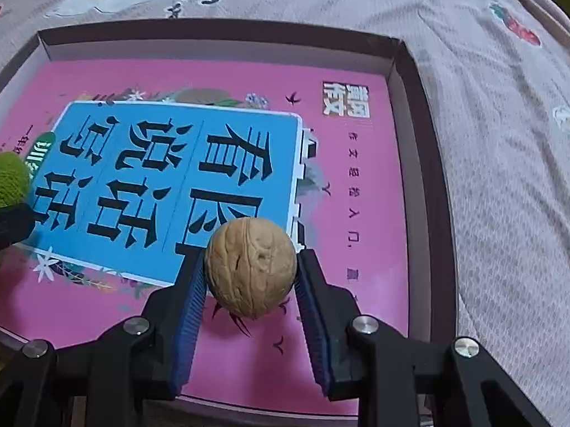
Prompt: Is the breadth of the walnut smaller than 0.078 m? True or false?
Response: True.

Prompt: Guess how far the mauve strawberry-print bedspread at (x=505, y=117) is from the lens. A rough figure will do.
Response: Roughly 0.20 m.

